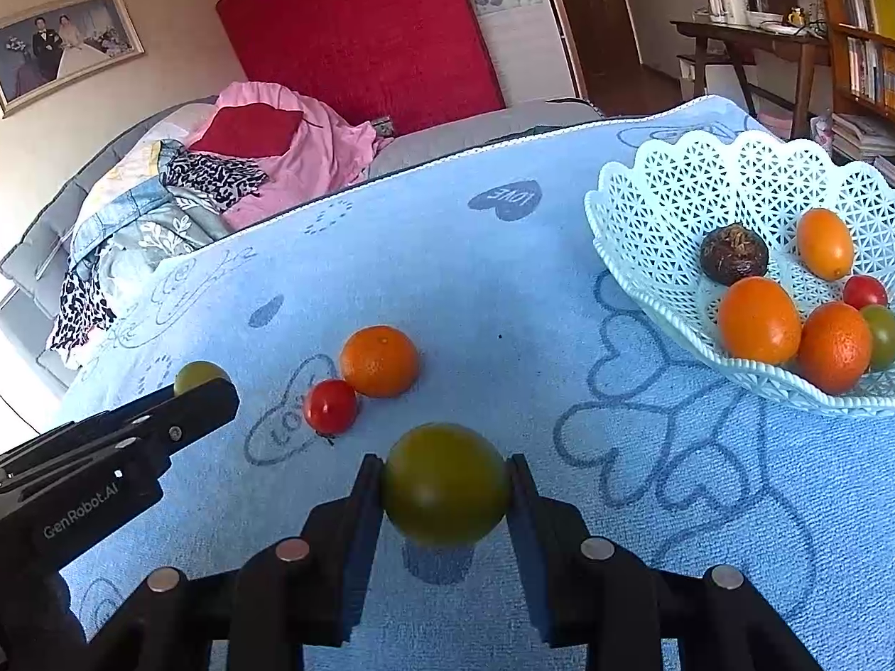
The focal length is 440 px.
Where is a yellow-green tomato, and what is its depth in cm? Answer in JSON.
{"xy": [443, 481], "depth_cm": 10.1}
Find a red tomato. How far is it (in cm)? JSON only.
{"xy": [329, 404], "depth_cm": 21.1}
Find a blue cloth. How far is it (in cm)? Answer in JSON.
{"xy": [451, 641], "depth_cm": 13.2}
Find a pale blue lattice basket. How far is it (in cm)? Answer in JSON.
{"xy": [652, 212], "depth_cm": 21.2}
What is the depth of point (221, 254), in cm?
47.8
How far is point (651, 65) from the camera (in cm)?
351.2
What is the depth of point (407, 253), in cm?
32.4
